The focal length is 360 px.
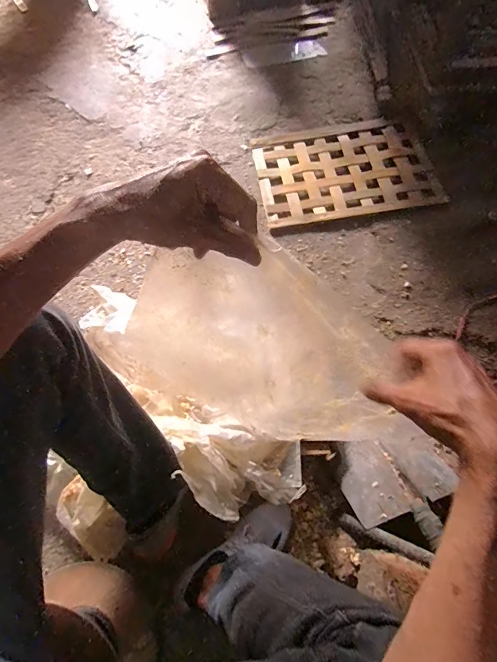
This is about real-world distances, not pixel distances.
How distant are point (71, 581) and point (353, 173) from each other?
124.4cm

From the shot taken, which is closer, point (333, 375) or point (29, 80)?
point (333, 375)

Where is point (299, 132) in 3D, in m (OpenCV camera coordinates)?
(0.161, -0.633, 1.153)

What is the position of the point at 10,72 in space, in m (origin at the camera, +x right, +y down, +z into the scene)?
(-0.835, -0.908, 1.271)

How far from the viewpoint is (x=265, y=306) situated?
0.388 metres

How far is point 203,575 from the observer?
643 millimetres

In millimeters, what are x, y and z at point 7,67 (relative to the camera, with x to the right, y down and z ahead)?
(-859, -941, 1289)

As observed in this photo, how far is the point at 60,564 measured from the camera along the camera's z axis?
73.7 cm

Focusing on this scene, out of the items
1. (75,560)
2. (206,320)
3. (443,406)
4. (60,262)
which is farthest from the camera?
(75,560)

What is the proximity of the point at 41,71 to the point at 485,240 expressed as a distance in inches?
61.29

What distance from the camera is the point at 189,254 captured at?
351mm

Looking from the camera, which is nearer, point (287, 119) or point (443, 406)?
point (443, 406)

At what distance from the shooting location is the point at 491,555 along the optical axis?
0.234m

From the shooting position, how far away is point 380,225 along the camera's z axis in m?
1.037

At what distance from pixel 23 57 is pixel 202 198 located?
1.530 m

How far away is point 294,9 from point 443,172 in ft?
2.697

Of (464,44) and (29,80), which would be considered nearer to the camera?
(464,44)

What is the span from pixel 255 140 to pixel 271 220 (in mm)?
310

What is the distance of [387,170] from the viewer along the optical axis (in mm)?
1097

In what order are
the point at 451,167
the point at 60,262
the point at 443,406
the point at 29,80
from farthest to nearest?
the point at 29,80 > the point at 451,167 > the point at 60,262 > the point at 443,406

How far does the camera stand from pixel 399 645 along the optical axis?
0.837ft

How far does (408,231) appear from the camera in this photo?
1030 mm

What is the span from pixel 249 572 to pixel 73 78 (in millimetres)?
1544
